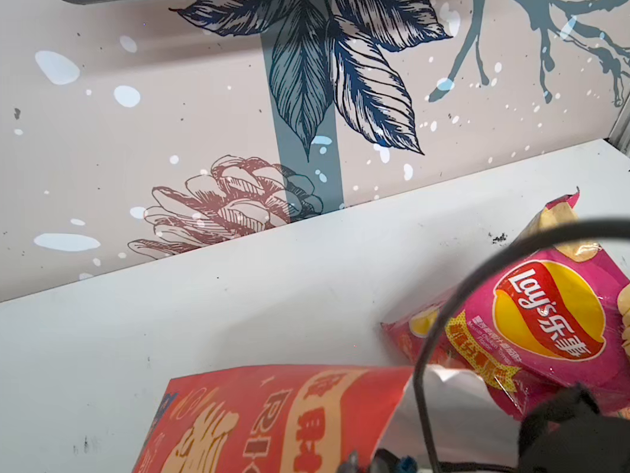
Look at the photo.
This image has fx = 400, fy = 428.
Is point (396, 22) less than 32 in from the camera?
yes
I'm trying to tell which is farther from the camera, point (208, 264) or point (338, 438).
point (208, 264)
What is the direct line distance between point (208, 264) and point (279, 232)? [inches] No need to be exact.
4 in
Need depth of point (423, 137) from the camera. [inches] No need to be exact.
24 in
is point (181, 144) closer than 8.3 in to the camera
no
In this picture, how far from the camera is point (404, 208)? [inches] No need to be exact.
24 in
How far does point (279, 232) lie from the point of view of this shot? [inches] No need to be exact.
23 in
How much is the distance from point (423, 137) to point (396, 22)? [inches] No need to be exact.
7 in
